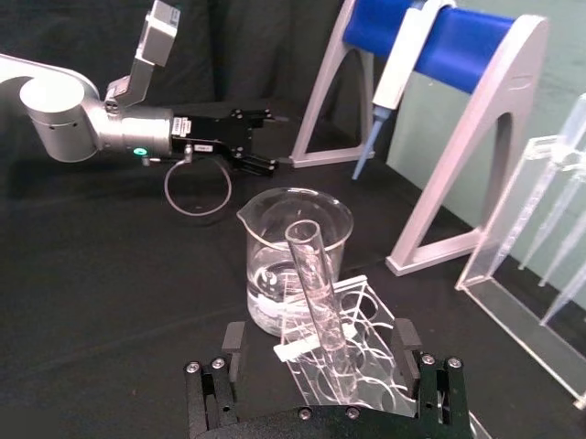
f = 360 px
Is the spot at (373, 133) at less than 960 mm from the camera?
Yes
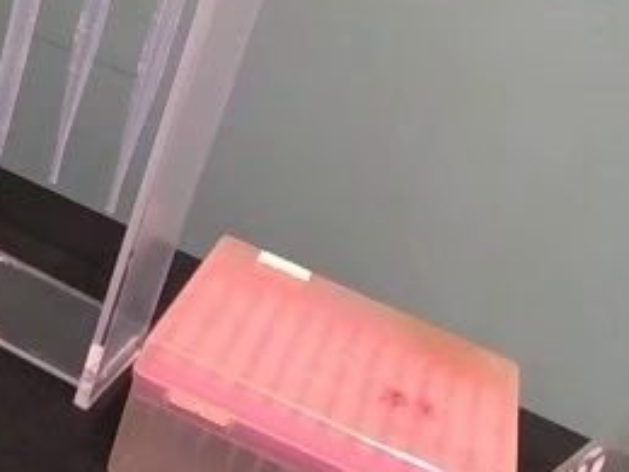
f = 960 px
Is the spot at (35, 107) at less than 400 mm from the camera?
No
